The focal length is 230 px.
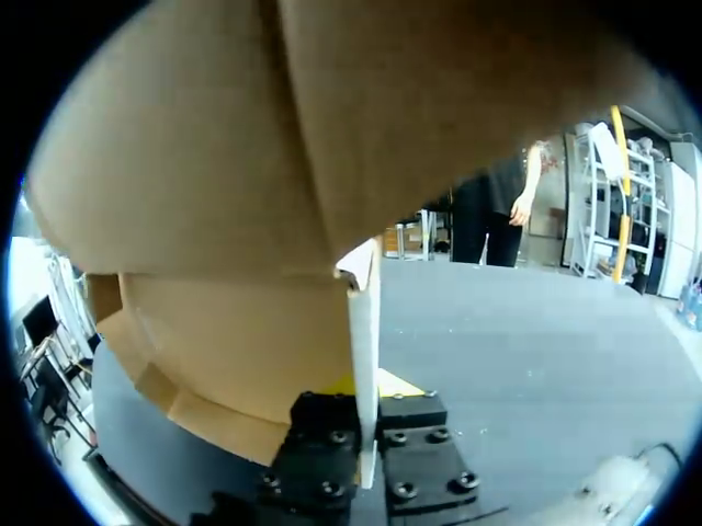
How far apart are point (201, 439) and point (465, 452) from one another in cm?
21.4

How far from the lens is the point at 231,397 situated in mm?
138

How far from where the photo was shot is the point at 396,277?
1.509 feet

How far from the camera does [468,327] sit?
0.918 feet

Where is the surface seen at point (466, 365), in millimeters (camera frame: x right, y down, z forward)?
(105, 89, 216)

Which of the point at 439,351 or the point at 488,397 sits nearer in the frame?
the point at 488,397

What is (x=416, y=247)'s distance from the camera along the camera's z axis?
2.697 metres

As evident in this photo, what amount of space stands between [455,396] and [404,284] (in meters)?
0.268

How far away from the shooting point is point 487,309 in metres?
0.313

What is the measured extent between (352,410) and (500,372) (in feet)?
0.644

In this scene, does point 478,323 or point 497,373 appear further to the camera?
point 478,323

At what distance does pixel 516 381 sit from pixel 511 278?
0.289 meters

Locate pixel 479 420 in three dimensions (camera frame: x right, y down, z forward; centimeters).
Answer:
(9.5, 11.7, 15.1)

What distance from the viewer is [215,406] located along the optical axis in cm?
14.6

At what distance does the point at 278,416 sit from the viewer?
13.7 centimetres

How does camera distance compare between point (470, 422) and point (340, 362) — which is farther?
point (470, 422)

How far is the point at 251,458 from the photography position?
0.364ft

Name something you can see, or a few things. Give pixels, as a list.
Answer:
- box (221, 219)
